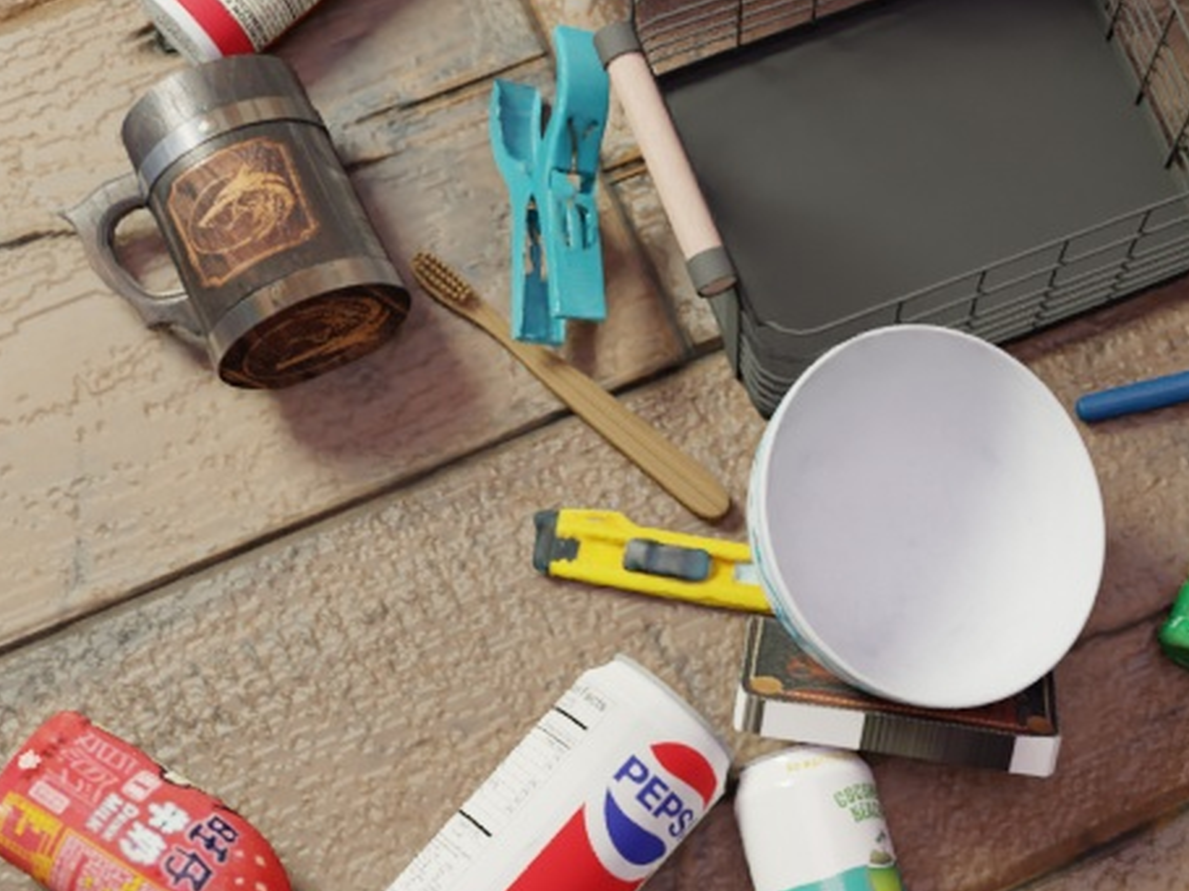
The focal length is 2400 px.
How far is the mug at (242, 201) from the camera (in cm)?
94.8
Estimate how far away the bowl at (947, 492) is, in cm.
91.6
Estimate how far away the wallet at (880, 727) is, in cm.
92.7
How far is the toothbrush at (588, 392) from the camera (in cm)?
97.2
